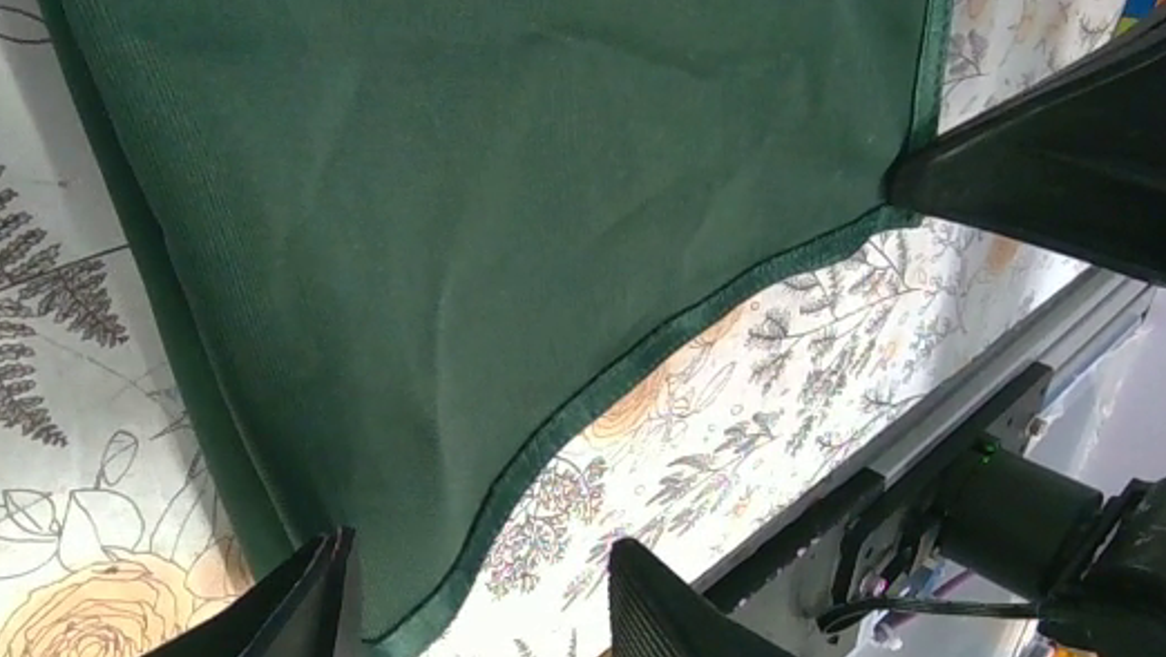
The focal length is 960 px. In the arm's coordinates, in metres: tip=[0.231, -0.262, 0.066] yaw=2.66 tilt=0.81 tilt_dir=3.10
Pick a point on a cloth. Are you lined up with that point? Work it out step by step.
Cloth: pixel (510, 112)
Going straight down, the gripper lands at: (306, 429)
Gap right in the image ≈ 0.056 m
Gap up in the image ≈ 0.048 m
Image right, in the arm's axes = (cos(yaw), sin(yaw)) = (cos(2.66), sin(2.66)) = (-0.886, 0.463)
Image up, in the arm's axes = (-sin(yaw), cos(yaw)) = (-0.463, -0.886)
Move = gap right · image right + gap up · image up = 0.056 · (-0.886, 0.463) + 0.048 · (-0.463, -0.886) = (-0.072, -0.017) m
Goal = tip + move = (0.231, -0.262) + (-0.072, -0.017) = (0.159, -0.279) m
Length of the move = √((-0.072)² + (-0.017)²) = 0.074 m
Lined up (within 0.02 m)? 0.074 ≥ 0.02, so no
